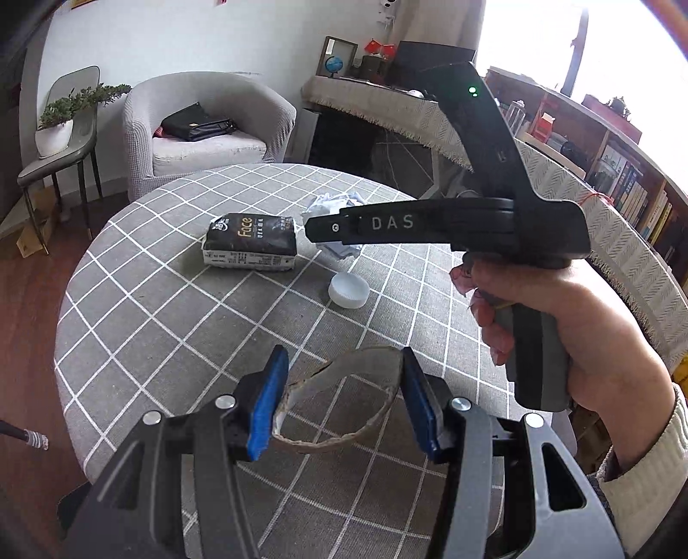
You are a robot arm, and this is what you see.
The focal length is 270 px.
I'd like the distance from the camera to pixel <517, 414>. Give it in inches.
6.1 in, roughly.
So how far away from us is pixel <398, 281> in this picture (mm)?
Roughly 234 mm from the viewpoint.
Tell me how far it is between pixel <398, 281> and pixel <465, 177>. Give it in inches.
Looks like 41.1 in.
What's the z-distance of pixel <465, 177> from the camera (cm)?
Roughly 101.9 cm from the viewpoint.
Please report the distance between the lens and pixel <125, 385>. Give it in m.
Roughly 0.105 m.
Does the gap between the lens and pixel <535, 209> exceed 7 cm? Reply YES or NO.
YES.
